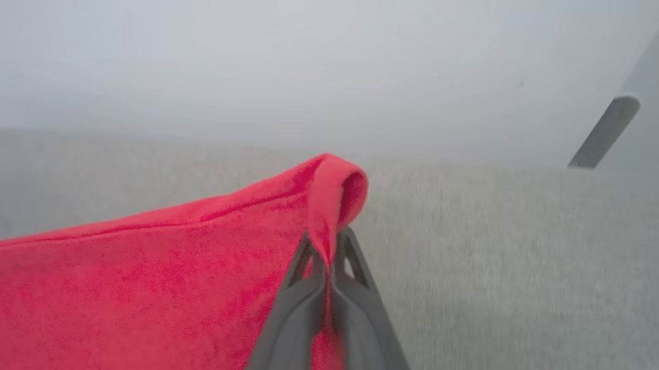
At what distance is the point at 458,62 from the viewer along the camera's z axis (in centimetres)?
37.8

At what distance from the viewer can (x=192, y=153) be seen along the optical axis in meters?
0.323

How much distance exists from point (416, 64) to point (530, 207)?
8.23 inches

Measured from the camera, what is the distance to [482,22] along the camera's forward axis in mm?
337

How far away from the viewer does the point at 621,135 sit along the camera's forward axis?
0.406m

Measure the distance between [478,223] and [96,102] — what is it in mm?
574

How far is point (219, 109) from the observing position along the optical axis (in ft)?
1.636

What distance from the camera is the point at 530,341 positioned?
197 mm

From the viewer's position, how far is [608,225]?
0.792ft

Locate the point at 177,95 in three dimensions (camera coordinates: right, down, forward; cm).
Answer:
(-21.7, -12.9, 48.9)

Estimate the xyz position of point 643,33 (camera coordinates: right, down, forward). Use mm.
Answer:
(299, -144, 315)

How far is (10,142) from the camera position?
367 mm

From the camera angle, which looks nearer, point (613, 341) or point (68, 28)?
point (613, 341)

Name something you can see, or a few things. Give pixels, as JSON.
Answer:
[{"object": "grey round-ended bar", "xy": [601, 133]}]

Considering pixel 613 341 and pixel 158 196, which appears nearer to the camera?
pixel 613 341

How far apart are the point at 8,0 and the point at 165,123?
24.1 cm

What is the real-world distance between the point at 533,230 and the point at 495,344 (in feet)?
0.290

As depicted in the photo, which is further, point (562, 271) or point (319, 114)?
point (319, 114)
